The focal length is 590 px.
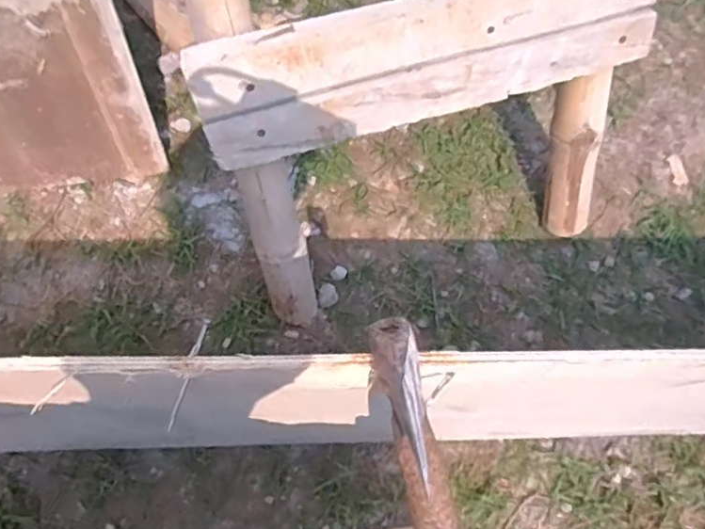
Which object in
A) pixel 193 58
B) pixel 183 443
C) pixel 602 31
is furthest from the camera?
pixel 183 443

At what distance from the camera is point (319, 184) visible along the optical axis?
78.6cm

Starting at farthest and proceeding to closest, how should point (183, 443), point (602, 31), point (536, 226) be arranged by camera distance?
point (536, 226) → point (183, 443) → point (602, 31)

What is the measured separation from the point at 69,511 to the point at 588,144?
26.41 inches

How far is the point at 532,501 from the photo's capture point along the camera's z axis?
2.026 feet

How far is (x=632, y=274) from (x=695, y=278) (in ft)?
0.263

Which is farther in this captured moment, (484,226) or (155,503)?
(484,226)

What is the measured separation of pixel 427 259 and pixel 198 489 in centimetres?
37.0

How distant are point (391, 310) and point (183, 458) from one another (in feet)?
0.929

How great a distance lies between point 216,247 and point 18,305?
0.235 metres

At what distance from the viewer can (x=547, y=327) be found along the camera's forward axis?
0.707m

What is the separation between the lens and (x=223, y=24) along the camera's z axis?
1.556 feet

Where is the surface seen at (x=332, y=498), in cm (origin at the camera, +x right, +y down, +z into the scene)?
(-2.0, 23.7, 60.4)

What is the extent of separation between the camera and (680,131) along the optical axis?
0.801 meters

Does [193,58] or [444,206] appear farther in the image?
[444,206]

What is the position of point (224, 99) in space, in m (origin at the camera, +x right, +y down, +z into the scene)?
(-0.101, -0.131, 0.472)

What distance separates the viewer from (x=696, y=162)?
2.605 ft

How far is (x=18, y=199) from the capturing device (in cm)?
76.9

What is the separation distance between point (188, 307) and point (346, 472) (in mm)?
271

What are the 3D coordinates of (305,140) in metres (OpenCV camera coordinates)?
(-0.041, -0.108, 0.515)

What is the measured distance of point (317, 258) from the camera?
75.4 centimetres

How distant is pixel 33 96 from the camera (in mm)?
678
